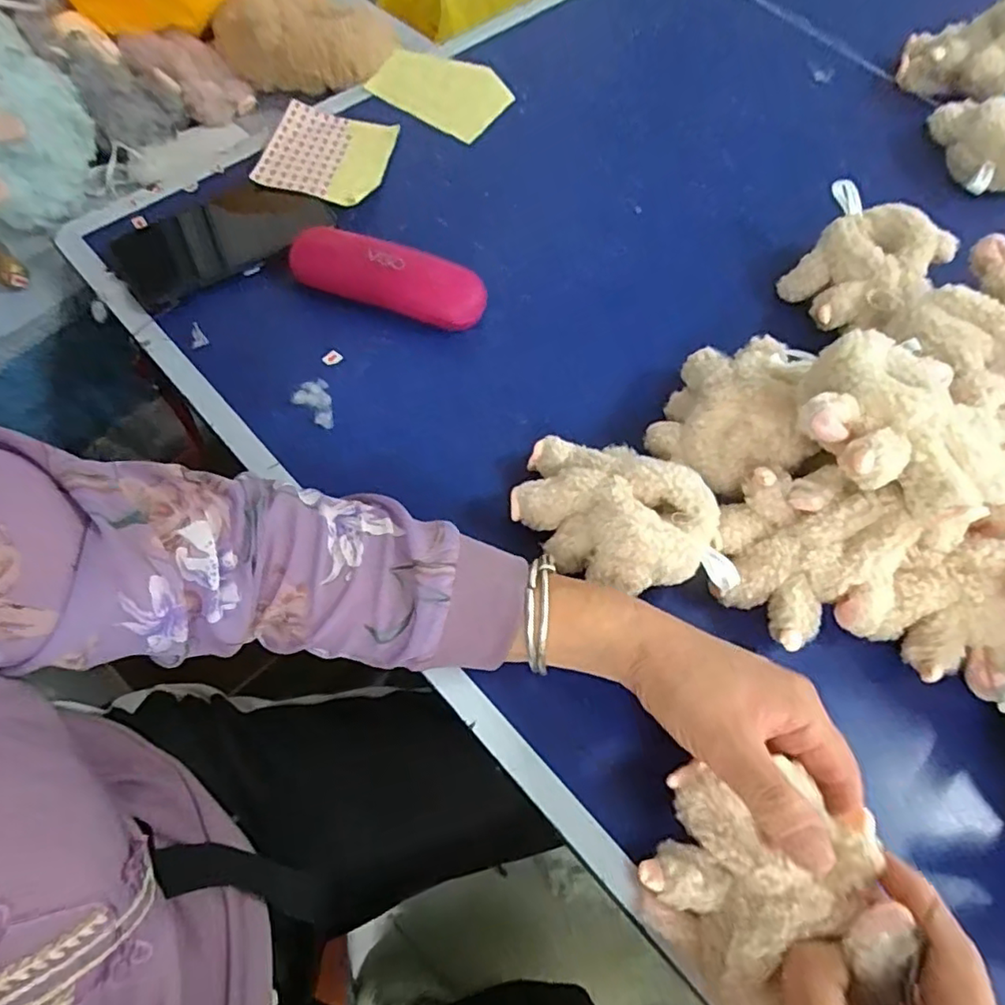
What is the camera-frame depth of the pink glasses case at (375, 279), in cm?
46.5
